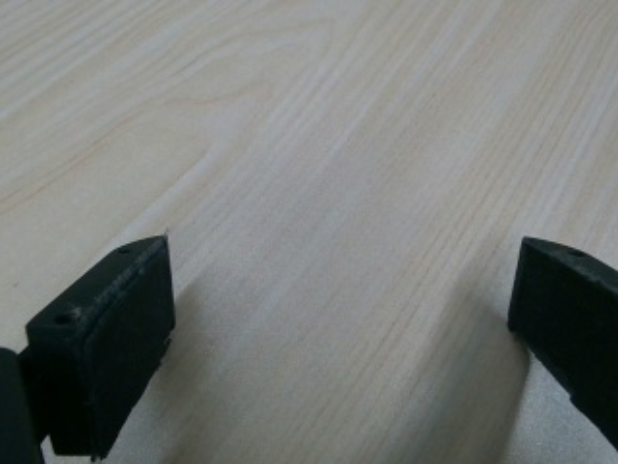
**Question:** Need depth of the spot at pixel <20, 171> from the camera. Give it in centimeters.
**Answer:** ~12.0 centimeters.

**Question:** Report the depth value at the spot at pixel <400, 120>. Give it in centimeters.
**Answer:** ~13.0 centimeters.

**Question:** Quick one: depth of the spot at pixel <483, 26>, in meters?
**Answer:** ~0.152 meters.

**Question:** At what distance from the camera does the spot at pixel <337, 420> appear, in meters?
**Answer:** ~0.091 meters.

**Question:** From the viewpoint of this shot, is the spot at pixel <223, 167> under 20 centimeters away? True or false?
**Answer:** True.

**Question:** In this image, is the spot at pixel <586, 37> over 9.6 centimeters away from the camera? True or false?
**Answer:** True.

